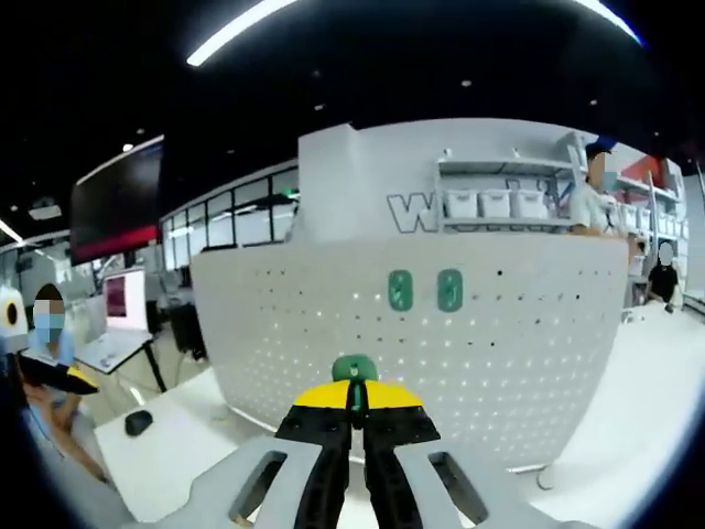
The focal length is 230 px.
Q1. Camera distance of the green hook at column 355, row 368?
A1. The green hook at column 355, row 368 appears at a camera distance of 12.2 cm.

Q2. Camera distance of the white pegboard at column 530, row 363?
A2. The white pegboard at column 530, row 363 appears at a camera distance of 19.6 cm.

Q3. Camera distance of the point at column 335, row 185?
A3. The point at column 335, row 185 appears at a camera distance of 262.7 cm.

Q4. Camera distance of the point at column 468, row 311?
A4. The point at column 468, row 311 appears at a camera distance of 21.8 cm.

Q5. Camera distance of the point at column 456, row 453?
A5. The point at column 456, row 453 appears at a camera distance of 4.7 cm.

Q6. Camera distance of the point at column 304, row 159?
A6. The point at column 304, row 159 appears at a camera distance of 270.7 cm.

